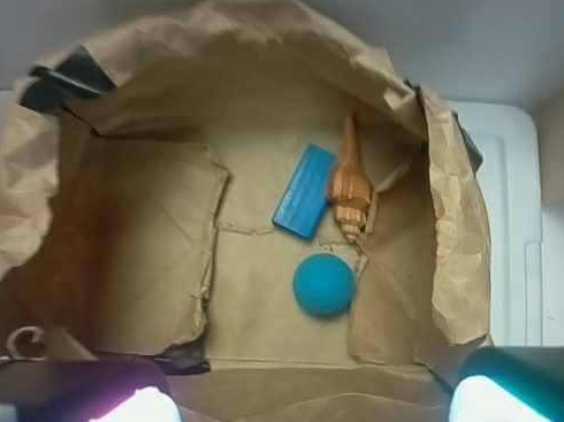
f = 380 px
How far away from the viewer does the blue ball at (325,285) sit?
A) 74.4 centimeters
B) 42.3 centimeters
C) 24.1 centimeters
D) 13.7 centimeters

C

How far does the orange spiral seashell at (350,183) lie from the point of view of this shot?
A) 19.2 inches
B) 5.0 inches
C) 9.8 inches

C

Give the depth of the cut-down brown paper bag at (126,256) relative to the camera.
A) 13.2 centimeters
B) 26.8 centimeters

B

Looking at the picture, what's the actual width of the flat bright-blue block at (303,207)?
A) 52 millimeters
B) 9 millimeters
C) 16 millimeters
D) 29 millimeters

D

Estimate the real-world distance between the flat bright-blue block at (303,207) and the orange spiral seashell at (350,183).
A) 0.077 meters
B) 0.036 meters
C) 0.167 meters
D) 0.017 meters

B

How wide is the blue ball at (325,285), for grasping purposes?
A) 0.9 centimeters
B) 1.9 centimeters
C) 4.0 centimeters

C

